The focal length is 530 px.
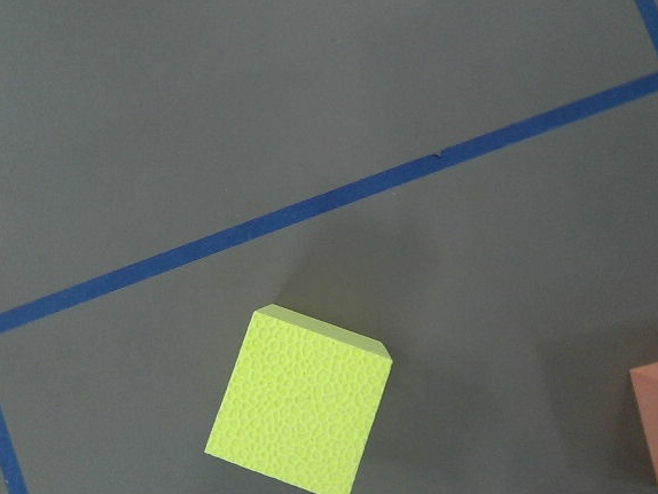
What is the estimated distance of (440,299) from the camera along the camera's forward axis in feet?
0.870

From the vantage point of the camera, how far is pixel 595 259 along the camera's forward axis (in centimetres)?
26.6

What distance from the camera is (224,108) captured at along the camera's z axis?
0.266 m

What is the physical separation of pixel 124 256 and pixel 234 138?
3.19 inches

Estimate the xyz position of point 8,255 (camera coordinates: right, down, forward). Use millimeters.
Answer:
(-161, 4, 265)

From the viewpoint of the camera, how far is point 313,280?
10.45 inches

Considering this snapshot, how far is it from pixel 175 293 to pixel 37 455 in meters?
0.107

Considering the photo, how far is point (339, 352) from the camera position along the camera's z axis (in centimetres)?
20.3

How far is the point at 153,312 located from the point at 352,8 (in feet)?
0.598

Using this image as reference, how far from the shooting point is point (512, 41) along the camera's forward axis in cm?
26.6

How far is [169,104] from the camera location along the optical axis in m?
0.265

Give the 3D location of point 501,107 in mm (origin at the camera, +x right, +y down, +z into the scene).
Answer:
(86, -70, 266)

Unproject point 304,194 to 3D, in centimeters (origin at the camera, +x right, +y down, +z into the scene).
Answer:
(-1.2, -2.6, 26.5)

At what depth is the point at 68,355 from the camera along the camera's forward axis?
0.869 feet

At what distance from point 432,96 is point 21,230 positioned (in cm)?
21.7

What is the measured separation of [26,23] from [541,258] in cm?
28.5

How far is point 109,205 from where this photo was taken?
0.265 metres

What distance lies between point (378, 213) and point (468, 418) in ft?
0.363
